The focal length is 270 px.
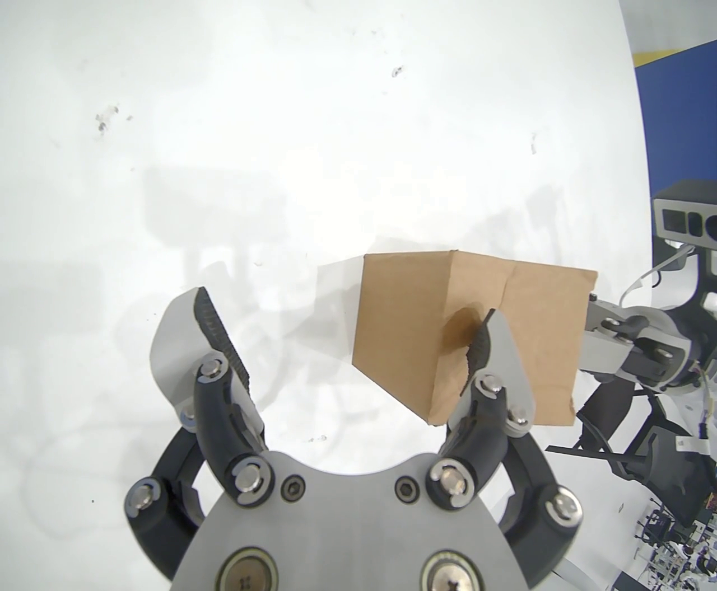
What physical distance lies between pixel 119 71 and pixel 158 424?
7.14 inches

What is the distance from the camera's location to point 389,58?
17.3 cm

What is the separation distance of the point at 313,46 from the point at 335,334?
179 mm

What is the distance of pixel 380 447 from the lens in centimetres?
21.7

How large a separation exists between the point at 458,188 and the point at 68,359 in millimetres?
273

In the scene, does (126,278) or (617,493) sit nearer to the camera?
(126,278)

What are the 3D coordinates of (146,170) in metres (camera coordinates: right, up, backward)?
(-0.100, 0.065, -0.127)

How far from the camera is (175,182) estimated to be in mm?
133

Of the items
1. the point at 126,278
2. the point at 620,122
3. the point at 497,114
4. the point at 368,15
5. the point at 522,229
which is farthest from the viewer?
the point at 620,122

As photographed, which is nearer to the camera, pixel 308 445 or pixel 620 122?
pixel 308 445

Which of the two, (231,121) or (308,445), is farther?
(308,445)

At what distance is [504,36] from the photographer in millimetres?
213

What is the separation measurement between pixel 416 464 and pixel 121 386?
0.154m

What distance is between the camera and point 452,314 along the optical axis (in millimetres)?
117

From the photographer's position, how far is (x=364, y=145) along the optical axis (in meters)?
0.175

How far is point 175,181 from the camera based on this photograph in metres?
0.133

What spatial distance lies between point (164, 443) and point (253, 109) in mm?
195

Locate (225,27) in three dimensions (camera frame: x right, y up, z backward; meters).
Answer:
(-0.066, 0.147, -0.131)

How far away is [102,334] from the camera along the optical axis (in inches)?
5.05

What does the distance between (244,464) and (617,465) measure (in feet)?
5.312

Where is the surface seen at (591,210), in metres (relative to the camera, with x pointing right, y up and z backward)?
(0.292, 0.112, -0.306)

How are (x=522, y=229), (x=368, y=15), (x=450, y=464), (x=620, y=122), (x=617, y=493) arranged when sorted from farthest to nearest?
(x=617, y=493) → (x=620, y=122) → (x=522, y=229) → (x=368, y=15) → (x=450, y=464)

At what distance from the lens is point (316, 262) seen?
172mm
